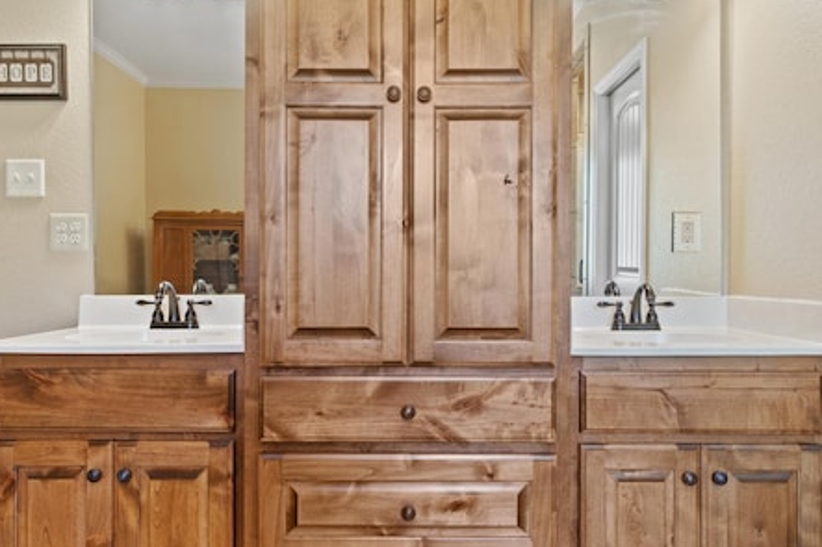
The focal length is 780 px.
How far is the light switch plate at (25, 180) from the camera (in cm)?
250.0
